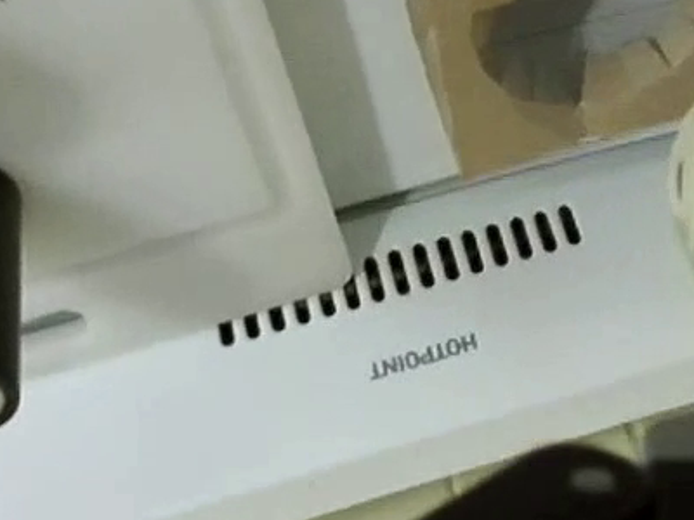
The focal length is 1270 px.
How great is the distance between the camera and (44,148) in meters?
0.466

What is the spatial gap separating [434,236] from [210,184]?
0.109m

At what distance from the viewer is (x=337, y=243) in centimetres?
52.8

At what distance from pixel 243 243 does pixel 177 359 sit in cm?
6.5

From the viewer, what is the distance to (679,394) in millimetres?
519

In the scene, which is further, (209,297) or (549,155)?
(209,297)

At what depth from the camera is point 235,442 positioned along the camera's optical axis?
52.9 centimetres

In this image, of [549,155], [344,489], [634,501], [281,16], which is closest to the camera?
[634,501]

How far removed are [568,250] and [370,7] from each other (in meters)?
0.134

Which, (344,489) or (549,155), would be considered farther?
(344,489)

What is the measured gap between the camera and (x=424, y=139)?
1.788ft

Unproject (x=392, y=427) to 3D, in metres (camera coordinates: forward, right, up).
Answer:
(0.519, 0.019, -0.068)

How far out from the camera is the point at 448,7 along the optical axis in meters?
0.373

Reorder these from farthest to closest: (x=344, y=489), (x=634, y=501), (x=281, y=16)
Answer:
(x=344, y=489) > (x=281, y=16) > (x=634, y=501)

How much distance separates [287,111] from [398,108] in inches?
2.74

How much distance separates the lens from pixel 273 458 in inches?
20.61

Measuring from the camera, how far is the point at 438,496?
545 millimetres

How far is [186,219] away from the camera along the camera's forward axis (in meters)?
0.501

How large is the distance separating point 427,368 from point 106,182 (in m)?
0.147

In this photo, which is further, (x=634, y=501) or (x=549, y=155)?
(x=549, y=155)

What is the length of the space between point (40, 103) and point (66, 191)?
0.132ft

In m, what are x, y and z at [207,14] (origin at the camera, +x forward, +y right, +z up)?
(0.441, -0.046, 0.083)

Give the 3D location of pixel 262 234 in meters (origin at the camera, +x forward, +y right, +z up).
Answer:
(0.514, -0.032, 0.010)
